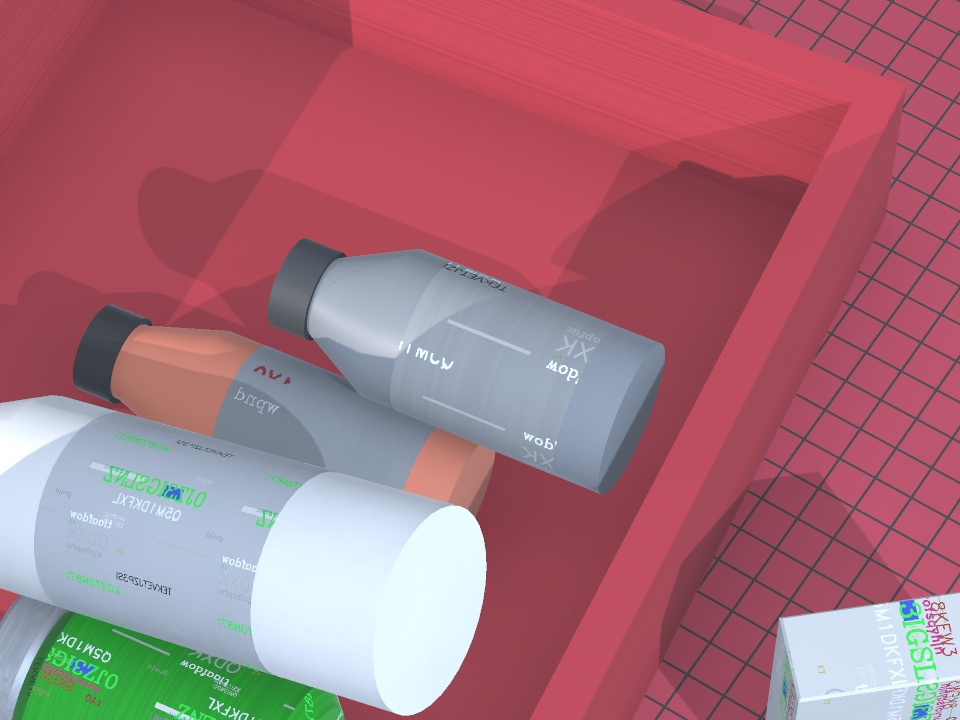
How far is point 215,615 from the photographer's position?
863mm

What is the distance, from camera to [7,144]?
1.087 meters

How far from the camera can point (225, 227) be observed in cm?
107.5

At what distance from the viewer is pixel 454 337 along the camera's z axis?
95.3cm

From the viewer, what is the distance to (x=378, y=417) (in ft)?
3.227

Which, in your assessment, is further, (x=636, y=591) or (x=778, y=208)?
(x=778, y=208)

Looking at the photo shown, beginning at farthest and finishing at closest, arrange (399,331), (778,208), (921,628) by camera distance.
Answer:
(778,208)
(399,331)
(921,628)

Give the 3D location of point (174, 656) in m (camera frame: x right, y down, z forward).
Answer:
(-0.090, 0.087, 0.917)

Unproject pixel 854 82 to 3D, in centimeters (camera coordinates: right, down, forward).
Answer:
(12.2, -9.0, 101.4)

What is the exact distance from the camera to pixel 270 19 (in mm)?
1124

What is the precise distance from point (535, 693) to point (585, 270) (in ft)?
0.528

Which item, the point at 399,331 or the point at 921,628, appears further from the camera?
the point at 399,331

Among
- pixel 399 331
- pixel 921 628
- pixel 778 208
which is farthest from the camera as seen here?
pixel 778 208

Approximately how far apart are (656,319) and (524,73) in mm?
101

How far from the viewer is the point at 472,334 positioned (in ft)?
3.125

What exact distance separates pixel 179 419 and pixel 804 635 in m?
0.223

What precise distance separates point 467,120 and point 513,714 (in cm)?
23.2

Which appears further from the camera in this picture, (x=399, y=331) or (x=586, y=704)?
(x=399, y=331)

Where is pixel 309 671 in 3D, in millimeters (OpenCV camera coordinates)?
(-47, 86, 857)

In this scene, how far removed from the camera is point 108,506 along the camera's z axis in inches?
34.58

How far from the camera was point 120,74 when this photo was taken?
1112 mm

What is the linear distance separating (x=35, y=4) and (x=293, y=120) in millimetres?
100

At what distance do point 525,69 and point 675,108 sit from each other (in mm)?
57
